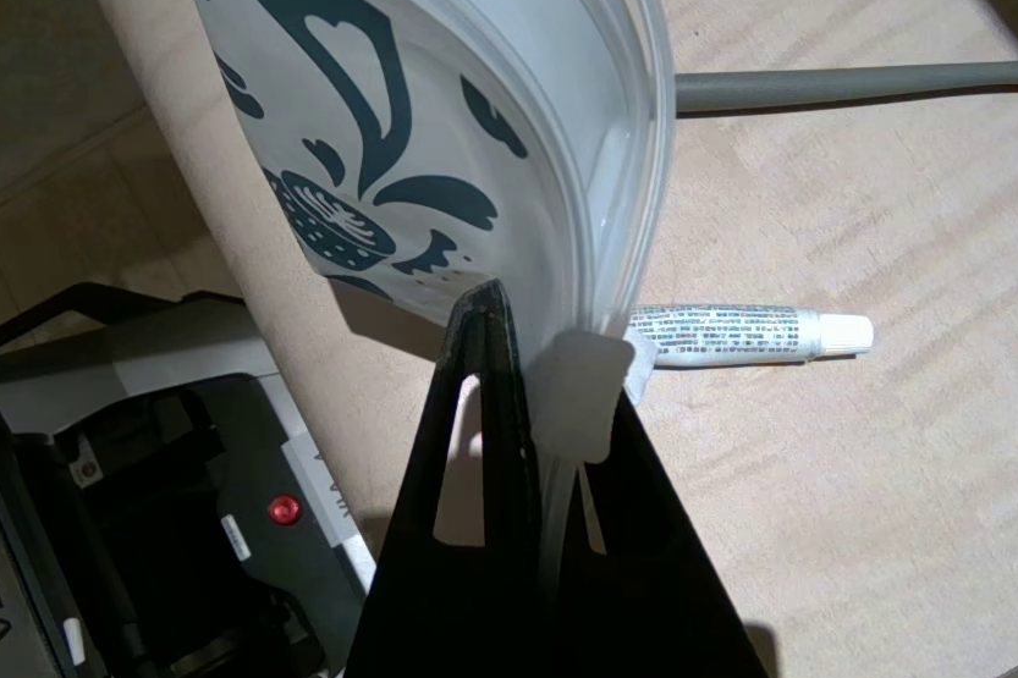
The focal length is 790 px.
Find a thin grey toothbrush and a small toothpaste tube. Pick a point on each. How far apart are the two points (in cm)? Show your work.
Thin grey toothbrush: at (860, 86), depth ≈ 20.1 cm
Small toothpaste tube: at (738, 336), depth ≈ 18.7 cm
Difference across the image ≈ 7.4 cm
Depth difference = 20.1 − 18.7 = 1.4 cm
Total distance = √(difference across the image² + depth difference²) = √(7.4² + 1.4²) = 7.5 cm
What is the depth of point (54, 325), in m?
0.821
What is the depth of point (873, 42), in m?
0.208
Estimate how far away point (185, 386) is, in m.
0.762
